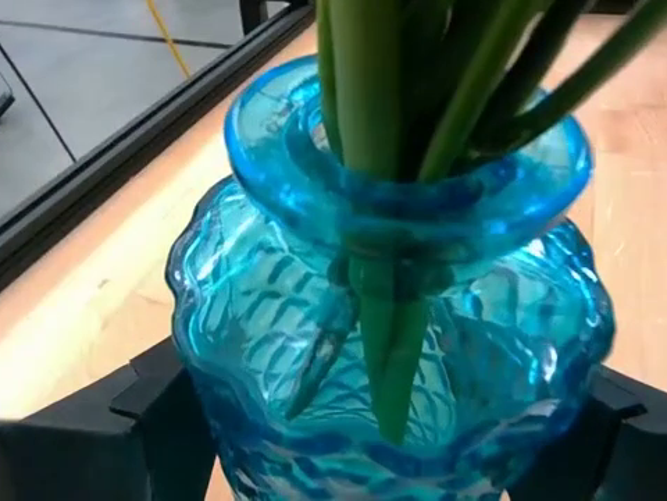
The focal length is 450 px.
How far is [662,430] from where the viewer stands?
57 mm

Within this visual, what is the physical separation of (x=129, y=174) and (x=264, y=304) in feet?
0.802

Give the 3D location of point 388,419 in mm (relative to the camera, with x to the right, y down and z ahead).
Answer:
(7, 21, 57)

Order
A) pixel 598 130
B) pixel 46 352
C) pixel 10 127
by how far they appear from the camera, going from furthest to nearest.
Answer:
pixel 10 127, pixel 598 130, pixel 46 352

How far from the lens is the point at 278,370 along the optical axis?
2.30 inches

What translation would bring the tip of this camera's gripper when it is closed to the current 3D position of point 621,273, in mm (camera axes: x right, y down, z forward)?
(121, -10, 91)

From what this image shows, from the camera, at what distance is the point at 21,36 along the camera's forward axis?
2.920 m

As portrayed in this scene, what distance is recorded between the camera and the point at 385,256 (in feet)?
0.173

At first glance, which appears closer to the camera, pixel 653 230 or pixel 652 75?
pixel 653 230

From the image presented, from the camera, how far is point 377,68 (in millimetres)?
44

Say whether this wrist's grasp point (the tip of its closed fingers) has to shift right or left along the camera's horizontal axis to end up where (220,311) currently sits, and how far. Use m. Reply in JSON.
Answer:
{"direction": "left", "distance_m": 0.019}

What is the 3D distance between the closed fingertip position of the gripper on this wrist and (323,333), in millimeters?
53

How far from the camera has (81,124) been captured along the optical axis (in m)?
2.023

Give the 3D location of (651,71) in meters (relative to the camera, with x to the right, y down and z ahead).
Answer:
(0.222, -0.125, 0.328)

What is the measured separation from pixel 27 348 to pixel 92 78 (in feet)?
8.797

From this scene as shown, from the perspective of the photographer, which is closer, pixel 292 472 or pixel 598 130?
pixel 292 472

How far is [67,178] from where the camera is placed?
245 mm

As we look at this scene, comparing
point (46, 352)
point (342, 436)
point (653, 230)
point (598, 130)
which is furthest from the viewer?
point (598, 130)

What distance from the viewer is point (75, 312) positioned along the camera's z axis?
0.642ft

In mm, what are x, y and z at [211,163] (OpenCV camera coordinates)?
(-75, -54, 275)

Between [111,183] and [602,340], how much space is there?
0.264 m

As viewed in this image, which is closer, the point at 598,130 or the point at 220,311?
the point at 220,311

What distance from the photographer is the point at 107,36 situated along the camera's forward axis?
2.793 m

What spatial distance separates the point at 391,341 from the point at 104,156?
0.257m

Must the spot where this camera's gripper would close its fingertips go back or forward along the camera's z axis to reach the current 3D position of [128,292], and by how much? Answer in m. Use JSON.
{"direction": "forward", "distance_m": 0.093}
